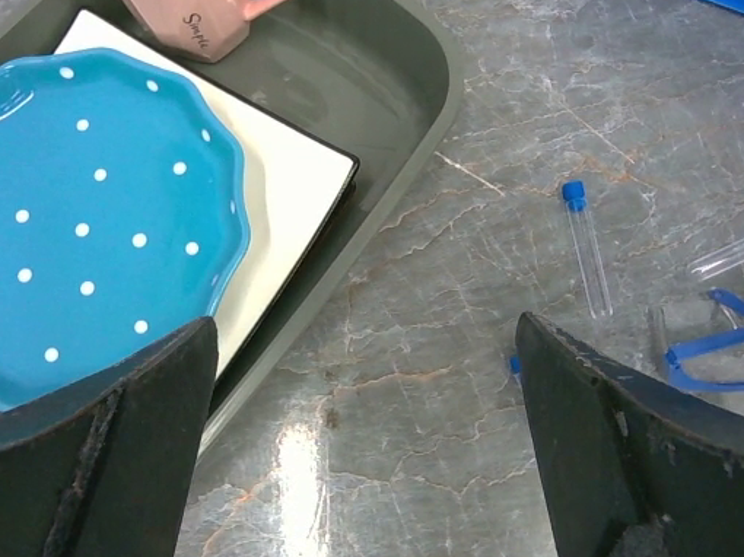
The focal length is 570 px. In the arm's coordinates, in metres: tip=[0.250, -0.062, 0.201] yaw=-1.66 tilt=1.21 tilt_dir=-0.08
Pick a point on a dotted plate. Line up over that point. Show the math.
Dotted plate: at (59, 229)
Going straight down, the gripper lands at: (378, 399)
Offset right in the image ≈ -0.173 m
Offset up in the image ≈ 0.086 m
Image right, in the arm's axes = (cos(yaw), sin(yaw)) = (cos(-1.66), sin(-1.66)) = (-0.089, -0.996)
Image up, in the arm's axes = (-sin(yaw), cos(yaw)) = (0.996, -0.089)
Move = offset right × image right + offset up × image up = -0.173 × (-0.089, -0.996) + 0.086 × (0.996, -0.089) = (0.101, 0.165) m
New position = tip + move = (0.250, -0.062) + (0.101, 0.165) = (0.351, 0.103) m
Length of the move = √(0.101² + 0.165²) = 0.193 m
Lined up before moving (within 0.02 m)? 0.193 ≥ 0.02, so no
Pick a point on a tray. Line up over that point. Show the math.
Tray: at (401, 69)
Going straight down, the gripper lands at: (378, 399)
Offset right in the image ≈ 0.017 m
Offset up in the image ≈ 0.208 m
Image right, in the arm's axes = (cos(yaw), sin(yaw)) = (cos(-1.66), sin(-1.66)) = (-0.089, -0.996)
Image up, in the arm's axes = (-sin(yaw), cos(yaw)) = (0.996, -0.089)
Move = offset right × image right + offset up × image up = 0.017 × (-0.089, -0.996) + 0.208 × (0.996, -0.089) = (0.206, -0.035) m
New position = tip + move = (0.250, -0.062) + (0.206, -0.035) = (0.456, -0.097) m
Length of the move = √(0.206² + (-0.035)²) = 0.209 m
Lined up before moving (within 0.02 m)? 0.209 ≥ 0.02, so no
